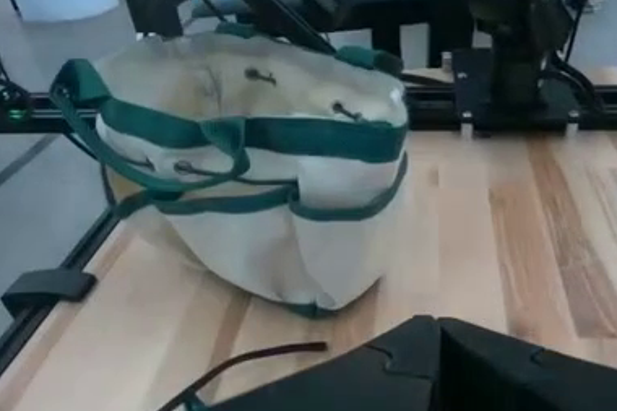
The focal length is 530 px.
1. What does the canvas bag measure across? [cm] Round it.
19cm
